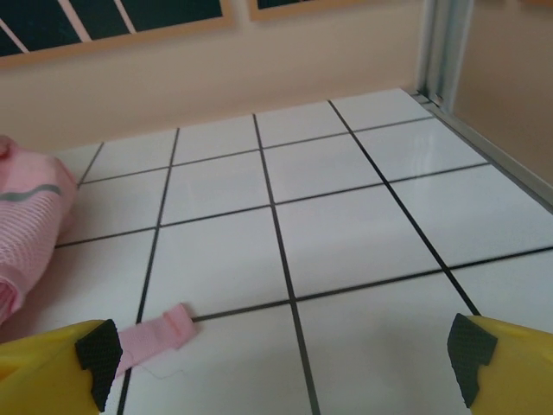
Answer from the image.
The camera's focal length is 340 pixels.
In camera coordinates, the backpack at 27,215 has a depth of 22.8 centimeters.
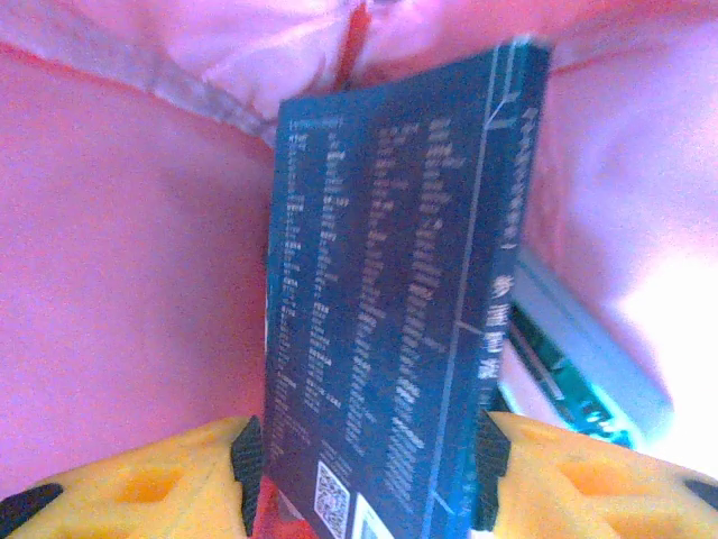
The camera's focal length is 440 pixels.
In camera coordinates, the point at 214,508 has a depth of 6.7 centimeters.
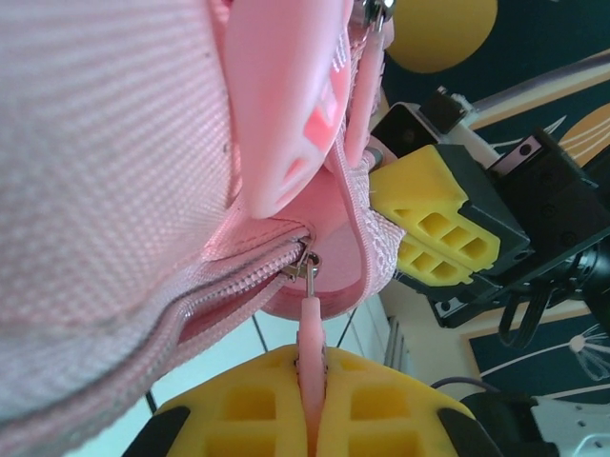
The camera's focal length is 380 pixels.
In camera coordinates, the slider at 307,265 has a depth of 10.4 centimeters.
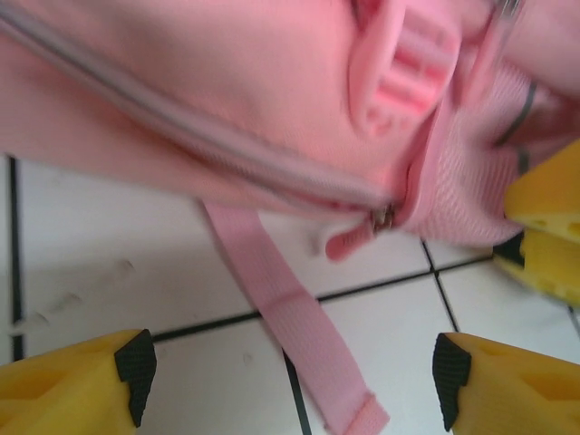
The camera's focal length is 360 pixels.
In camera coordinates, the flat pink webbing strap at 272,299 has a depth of 16.6 centimeters.
